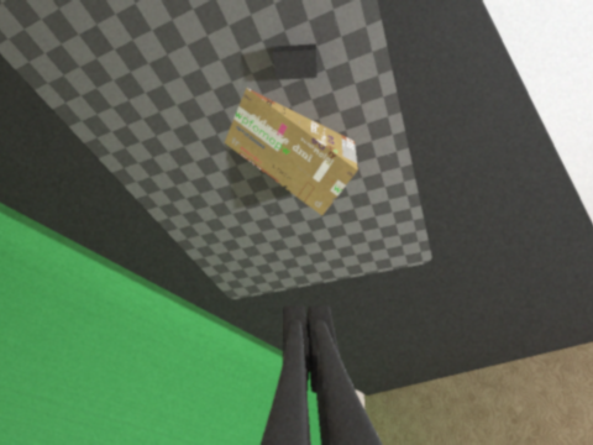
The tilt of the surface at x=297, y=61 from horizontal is 0°.
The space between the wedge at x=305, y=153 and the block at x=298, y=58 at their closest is 3.2 cm.
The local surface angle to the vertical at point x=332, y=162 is 67°.
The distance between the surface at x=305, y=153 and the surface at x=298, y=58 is 10.5 cm.
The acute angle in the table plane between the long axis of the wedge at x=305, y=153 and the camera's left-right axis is 27°.
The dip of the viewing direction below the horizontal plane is 45°.
